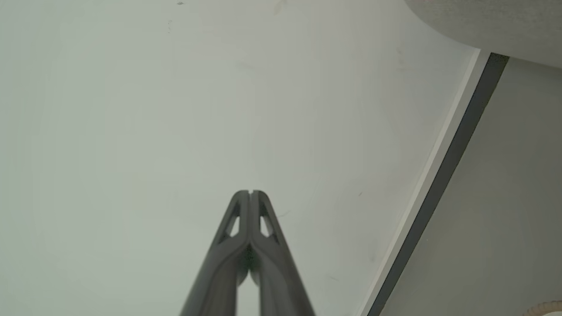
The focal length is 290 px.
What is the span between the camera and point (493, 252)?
54.6 cm

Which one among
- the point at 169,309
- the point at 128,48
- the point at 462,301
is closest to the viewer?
the point at 128,48

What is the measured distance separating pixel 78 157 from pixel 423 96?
68.0cm

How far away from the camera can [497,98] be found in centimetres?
58.6

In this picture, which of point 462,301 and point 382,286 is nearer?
point 462,301

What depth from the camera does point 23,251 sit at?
1.962 feet

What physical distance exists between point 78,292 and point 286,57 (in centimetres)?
77.3

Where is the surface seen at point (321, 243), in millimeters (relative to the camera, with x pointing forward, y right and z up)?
(688, 96, -206)

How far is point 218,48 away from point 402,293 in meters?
0.761

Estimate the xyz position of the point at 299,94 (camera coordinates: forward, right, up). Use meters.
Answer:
(0.538, 0.032, 0.114)

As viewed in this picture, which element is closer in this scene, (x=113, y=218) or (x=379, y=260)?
(x=113, y=218)

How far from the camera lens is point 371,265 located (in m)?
0.736

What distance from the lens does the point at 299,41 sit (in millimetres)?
502

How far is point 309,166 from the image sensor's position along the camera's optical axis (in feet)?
1.970

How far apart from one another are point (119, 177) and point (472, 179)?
0.732m

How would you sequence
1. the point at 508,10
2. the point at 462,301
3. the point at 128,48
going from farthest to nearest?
the point at 462,301
the point at 128,48
the point at 508,10

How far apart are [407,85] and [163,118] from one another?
0.456m

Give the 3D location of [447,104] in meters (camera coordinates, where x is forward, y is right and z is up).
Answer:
(0.582, 0.317, 0.102)

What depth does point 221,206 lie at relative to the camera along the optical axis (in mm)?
610

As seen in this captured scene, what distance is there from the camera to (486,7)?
24.4cm

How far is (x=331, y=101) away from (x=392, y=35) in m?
0.144

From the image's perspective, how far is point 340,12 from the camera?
491mm

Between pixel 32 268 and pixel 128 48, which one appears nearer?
pixel 128 48
